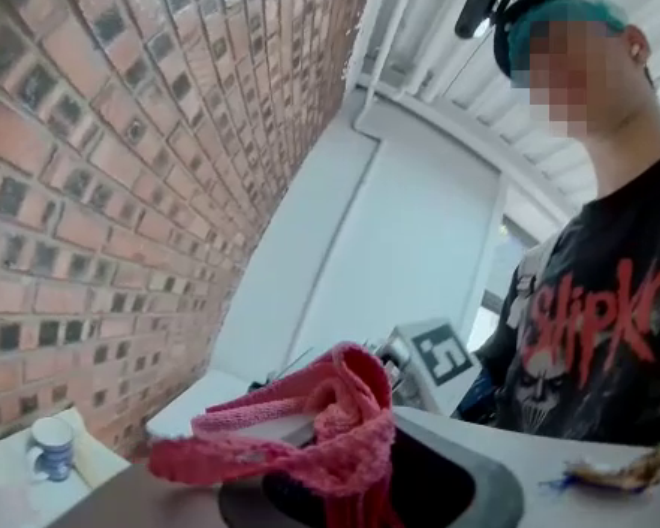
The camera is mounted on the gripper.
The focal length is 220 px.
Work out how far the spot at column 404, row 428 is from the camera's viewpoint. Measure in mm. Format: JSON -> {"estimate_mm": 71}
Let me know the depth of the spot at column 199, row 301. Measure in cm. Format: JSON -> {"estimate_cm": 83.8}
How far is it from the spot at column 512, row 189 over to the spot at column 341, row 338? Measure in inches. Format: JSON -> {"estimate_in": 69.5}
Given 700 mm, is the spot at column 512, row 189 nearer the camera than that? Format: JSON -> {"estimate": false}
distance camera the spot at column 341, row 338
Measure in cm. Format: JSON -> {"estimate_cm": 117.2}
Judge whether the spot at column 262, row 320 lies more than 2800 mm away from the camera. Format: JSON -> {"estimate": false}
